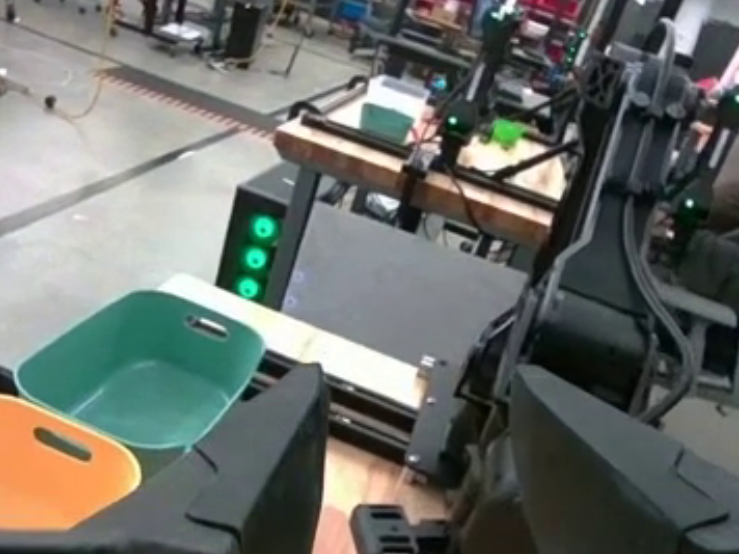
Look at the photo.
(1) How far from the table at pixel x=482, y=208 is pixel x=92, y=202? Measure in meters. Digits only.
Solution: 1.90
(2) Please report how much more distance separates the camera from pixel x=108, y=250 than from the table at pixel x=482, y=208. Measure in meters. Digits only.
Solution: 0.94
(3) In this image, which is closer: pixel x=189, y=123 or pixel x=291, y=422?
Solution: pixel x=291, y=422
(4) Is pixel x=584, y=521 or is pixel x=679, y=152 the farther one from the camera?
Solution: pixel x=679, y=152
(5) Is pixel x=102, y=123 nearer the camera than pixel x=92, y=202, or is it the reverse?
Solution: pixel x=92, y=202
